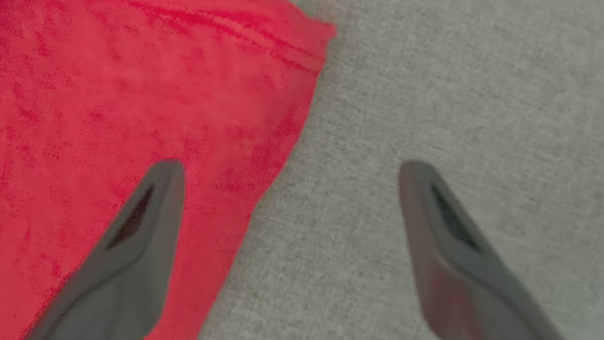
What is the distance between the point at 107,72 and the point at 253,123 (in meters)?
0.050

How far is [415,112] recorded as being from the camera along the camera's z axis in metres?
0.183

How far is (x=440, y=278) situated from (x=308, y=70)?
10.7 cm

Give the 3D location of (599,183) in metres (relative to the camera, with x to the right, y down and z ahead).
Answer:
(0.104, 0.005, 0.192)

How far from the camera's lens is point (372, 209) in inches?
7.12

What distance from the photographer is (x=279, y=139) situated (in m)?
0.177

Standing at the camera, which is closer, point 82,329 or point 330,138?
point 82,329

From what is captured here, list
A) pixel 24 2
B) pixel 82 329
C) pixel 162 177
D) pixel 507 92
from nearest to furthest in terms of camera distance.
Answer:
pixel 82 329, pixel 162 177, pixel 24 2, pixel 507 92

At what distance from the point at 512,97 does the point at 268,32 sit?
3.43 inches

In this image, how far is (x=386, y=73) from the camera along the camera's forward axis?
18.2 centimetres

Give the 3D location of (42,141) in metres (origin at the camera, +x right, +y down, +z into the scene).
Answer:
(-0.082, -0.009, 0.168)

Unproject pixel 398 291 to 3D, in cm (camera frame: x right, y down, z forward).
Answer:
(3.2, 4.0, 18.2)

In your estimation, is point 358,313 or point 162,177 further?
point 358,313

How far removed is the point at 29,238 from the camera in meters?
0.167

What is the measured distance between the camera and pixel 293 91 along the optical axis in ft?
0.583

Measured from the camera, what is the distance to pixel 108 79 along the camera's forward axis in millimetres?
170

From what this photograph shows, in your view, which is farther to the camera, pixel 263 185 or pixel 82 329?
pixel 263 185

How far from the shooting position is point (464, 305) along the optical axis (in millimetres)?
80

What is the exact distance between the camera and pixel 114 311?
7.3cm

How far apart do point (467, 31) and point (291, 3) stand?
0.062m

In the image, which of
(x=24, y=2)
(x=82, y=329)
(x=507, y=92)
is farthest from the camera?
(x=507, y=92)

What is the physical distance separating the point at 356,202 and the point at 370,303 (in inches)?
1.32

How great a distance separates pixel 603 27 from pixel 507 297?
159 mm
